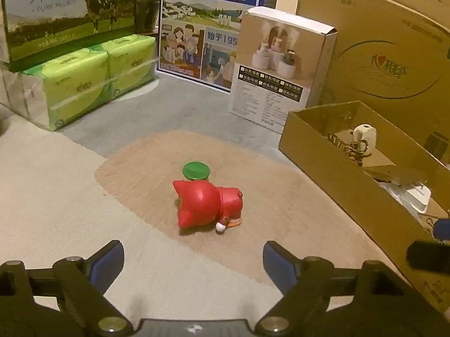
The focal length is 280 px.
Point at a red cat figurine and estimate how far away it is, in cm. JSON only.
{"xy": [204, 204], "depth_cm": 26.2}
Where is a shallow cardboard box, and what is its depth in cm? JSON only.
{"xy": [359, 194], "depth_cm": 28.7}
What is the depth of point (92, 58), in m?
0.393
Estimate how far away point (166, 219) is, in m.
0.287
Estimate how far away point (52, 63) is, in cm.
37.1
